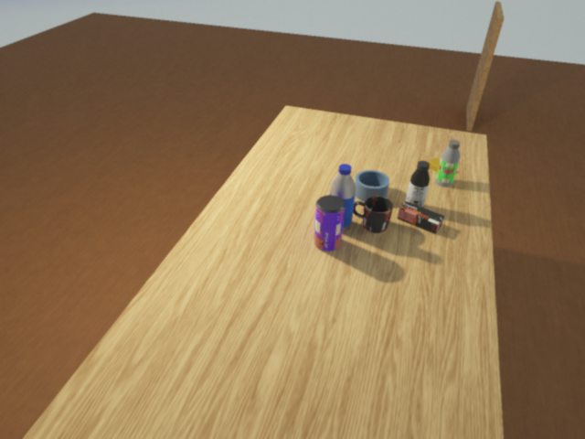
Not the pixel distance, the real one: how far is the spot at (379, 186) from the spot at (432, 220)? around 21 cm
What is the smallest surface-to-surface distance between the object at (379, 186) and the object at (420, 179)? around 6 cm
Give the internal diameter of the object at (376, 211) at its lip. around 7 cm
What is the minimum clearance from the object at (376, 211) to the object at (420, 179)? around 8 cm
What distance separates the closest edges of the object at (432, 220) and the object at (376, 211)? around 3 cm
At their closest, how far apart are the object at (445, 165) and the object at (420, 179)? around 12 cm
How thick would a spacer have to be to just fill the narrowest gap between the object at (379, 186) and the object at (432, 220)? around 7 cm
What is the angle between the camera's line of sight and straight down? around 52 degrees
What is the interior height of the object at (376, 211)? around 6 cm
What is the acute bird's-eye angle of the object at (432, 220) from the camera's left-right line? around 36 degrees
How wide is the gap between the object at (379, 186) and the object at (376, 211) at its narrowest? around 6 cm
